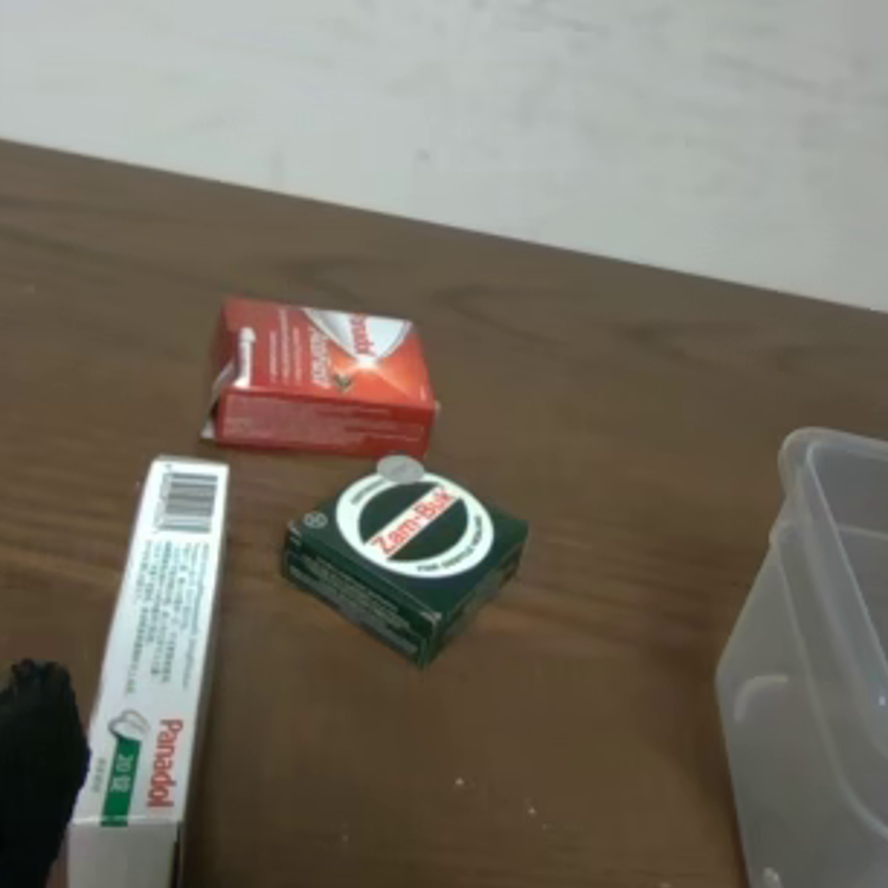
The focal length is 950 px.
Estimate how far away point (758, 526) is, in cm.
42.6
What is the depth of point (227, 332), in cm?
40.0
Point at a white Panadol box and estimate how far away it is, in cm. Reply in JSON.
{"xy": [155, 671], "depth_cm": 22.6}
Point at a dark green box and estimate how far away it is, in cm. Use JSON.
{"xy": [404, 552], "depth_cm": 31.9}
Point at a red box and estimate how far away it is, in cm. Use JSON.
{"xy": [320, 370], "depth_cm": 38.7}
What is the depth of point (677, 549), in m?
0.398
